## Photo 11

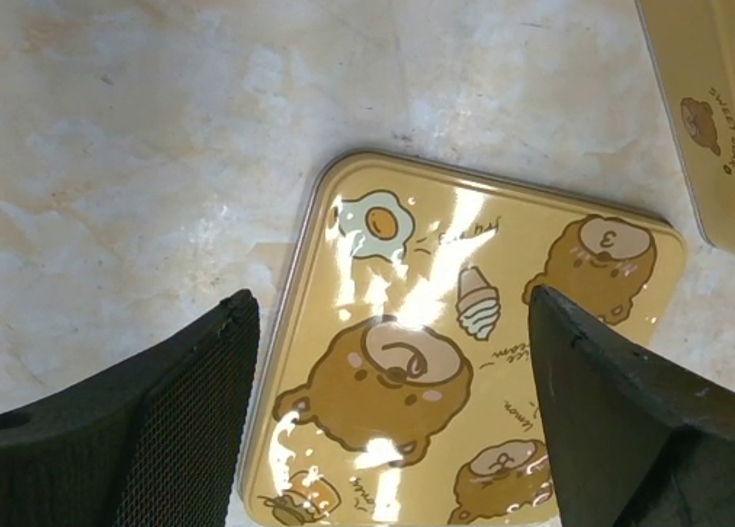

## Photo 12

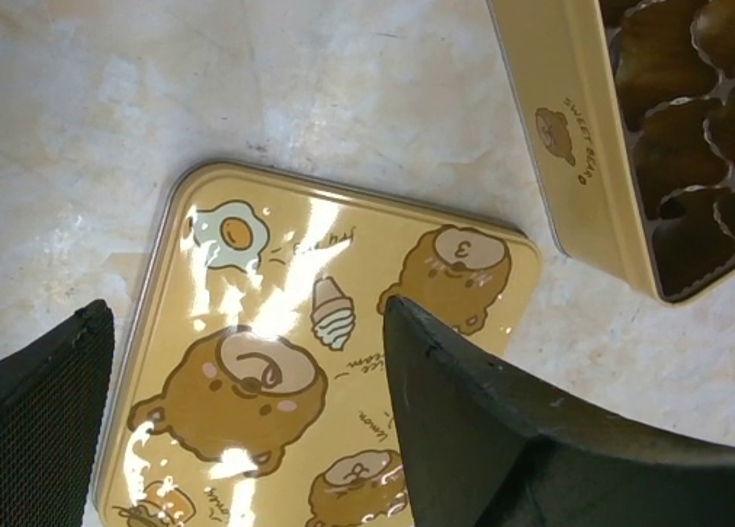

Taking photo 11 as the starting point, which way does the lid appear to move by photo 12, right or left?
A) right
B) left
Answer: B) left
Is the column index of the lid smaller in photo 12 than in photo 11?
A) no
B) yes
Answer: B) yes
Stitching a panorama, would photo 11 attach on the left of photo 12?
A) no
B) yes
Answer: B) yes
